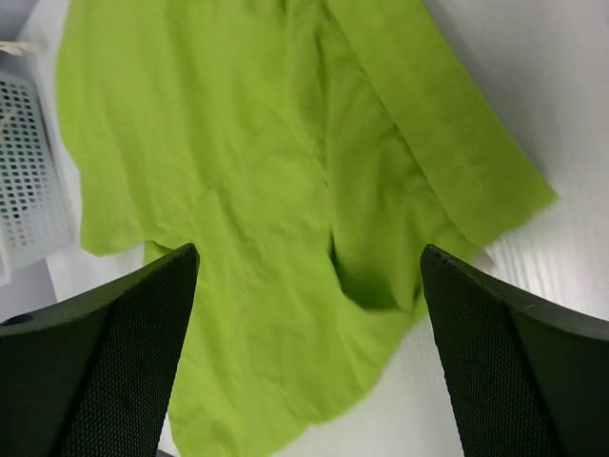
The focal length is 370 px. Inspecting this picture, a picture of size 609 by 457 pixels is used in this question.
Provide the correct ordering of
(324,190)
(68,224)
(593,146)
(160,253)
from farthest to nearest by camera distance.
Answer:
1. (68,224)
2. (160,253)
3. (324,190)
4. (593,146)

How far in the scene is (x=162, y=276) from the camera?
10.5cm

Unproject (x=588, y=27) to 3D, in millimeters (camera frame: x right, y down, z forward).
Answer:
(139, -101, 183)

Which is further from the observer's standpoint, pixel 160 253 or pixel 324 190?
pixel 160 253

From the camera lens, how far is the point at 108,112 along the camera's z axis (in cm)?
45.5

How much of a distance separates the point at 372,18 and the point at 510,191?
13.2 cm

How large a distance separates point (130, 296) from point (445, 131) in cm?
18.5

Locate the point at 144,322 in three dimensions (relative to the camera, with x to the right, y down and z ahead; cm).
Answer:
(-4.2, 2.3, 9.4)

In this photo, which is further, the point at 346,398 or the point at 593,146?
the point at 346,398

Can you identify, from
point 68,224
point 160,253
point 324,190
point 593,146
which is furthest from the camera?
point 68,224

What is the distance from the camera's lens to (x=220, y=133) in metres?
0.335

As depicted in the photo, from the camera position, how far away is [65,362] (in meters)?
0.067

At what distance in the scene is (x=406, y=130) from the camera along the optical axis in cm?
22.4

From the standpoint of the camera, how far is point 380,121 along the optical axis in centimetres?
23.5

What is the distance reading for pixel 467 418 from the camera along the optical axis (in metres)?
0.102

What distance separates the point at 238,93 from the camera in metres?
0.311

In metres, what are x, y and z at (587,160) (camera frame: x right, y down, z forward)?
(0.145, -0.037, 0.192)

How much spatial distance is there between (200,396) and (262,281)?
20.1 cm

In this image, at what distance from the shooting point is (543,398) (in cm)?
7.0

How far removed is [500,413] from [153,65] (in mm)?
412

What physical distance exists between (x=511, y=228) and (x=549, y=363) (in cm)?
15.3

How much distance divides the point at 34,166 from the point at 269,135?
1.596ft

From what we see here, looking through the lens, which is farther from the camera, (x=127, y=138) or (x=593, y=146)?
(x=127, y=138)
